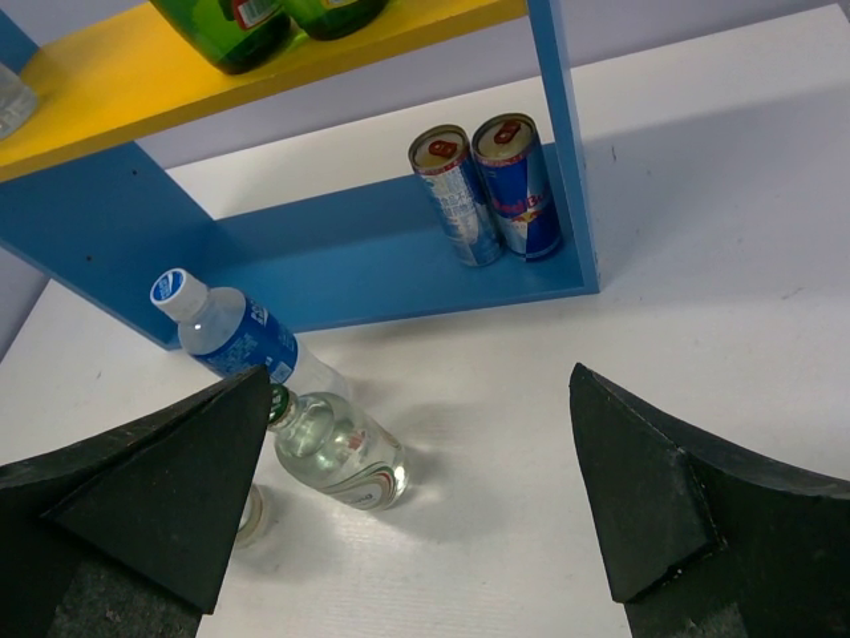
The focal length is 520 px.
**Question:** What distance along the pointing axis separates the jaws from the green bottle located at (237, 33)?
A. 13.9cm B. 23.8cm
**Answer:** B. 23.8cm

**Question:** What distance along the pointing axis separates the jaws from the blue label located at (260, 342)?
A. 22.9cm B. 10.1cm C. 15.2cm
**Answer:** C. 15.2cm

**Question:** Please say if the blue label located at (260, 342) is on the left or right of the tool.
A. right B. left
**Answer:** B. left

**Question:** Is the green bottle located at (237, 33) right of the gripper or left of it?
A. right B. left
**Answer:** B. left

